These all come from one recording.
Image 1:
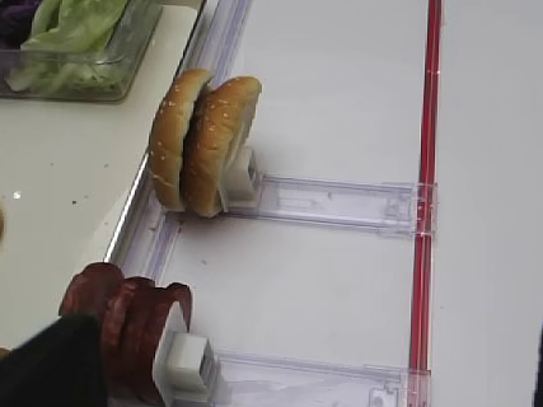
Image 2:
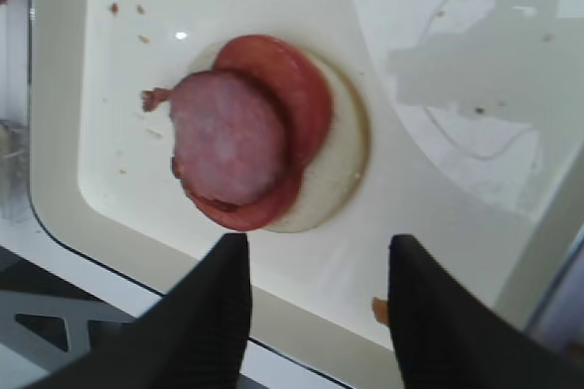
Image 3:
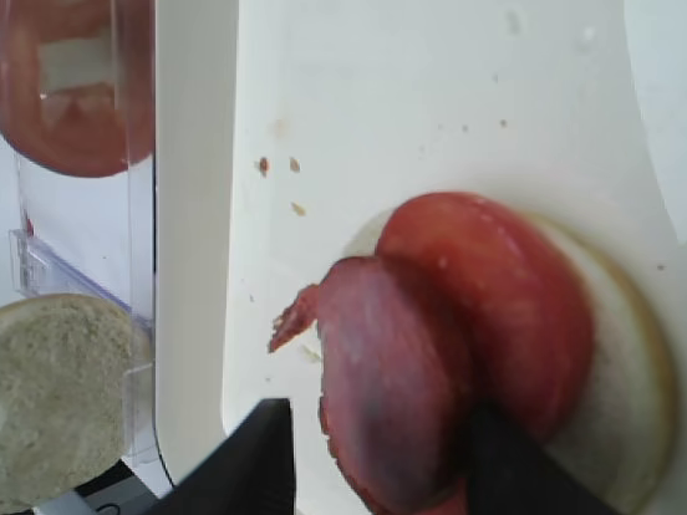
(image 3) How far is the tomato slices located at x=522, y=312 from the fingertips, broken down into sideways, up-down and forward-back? In the end effector's own frame, reaching the tomato slices located at x=522, y=312 takes a move of 2.8 cm right, 2.5 cm up and 0.9 cm forward.
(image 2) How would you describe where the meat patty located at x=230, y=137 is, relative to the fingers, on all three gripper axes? The arm brings its fingertips to the meat patty located at x=230, y=137 by translating the gripper 3.4 cm left, 0.6 cm up and 7.7 cm forward.
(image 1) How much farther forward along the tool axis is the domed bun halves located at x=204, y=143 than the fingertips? The approach-axis offset between the TCP and the domed bun halves located at x=204, y=143 is 23.4 cm.
